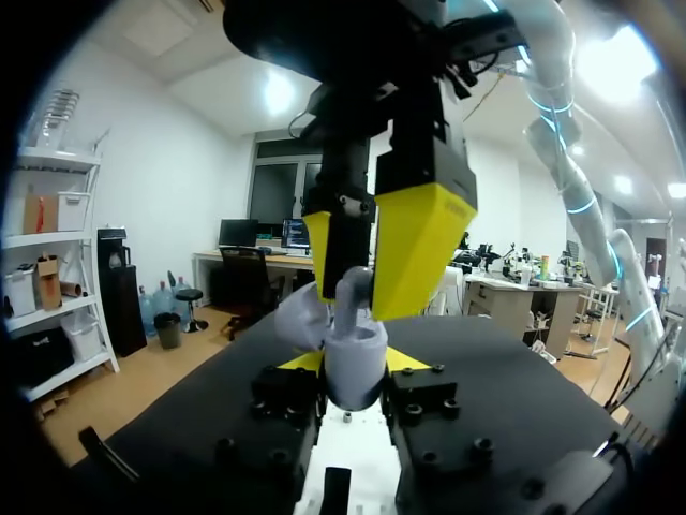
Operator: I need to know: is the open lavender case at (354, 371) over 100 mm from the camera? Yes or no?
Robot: no
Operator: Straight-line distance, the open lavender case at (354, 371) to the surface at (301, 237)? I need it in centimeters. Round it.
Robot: 253
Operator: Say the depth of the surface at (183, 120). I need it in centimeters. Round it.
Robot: 162
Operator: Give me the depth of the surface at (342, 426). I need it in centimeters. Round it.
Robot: 21
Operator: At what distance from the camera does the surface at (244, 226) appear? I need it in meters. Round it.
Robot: 2.55
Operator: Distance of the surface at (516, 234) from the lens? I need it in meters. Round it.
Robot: 2.47
